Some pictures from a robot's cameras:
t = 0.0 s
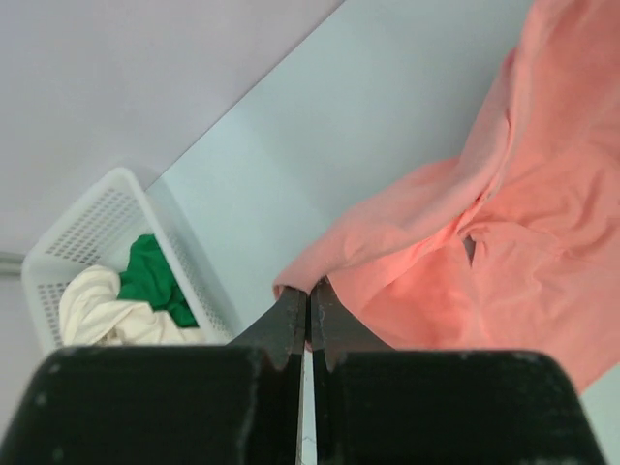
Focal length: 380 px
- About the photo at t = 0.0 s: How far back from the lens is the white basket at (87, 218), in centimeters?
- 59.8 cm
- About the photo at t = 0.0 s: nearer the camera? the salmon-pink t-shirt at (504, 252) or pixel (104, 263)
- The salmon-pink t-shirt at (504, 252)
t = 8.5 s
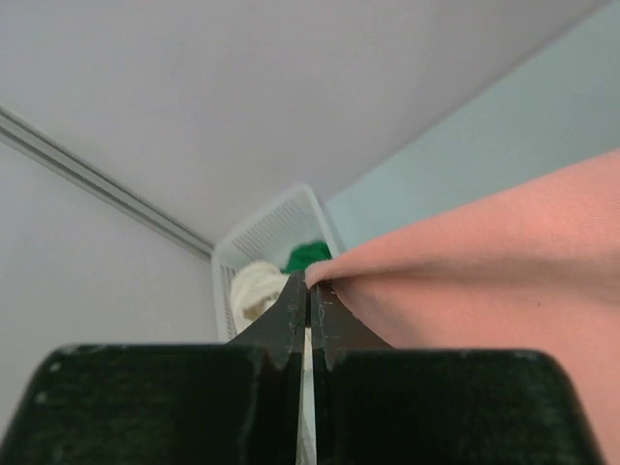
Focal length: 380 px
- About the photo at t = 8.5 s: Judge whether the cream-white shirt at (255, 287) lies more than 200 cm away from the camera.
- No
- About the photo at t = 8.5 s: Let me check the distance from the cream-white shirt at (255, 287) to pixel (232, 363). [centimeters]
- 63.1 cm
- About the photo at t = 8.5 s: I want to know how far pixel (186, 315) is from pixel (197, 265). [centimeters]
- 14.4 cm
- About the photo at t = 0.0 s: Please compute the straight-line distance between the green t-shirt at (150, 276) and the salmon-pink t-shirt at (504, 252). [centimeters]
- 49.2 cm
